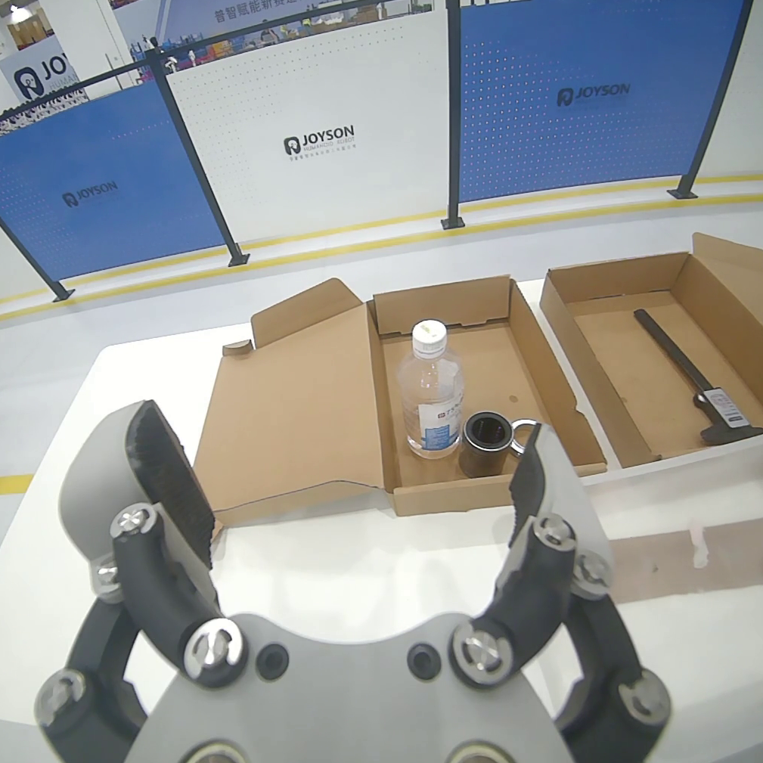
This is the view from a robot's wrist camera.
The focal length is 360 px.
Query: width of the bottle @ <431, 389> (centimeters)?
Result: 6.1
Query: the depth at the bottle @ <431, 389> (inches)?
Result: 13.6
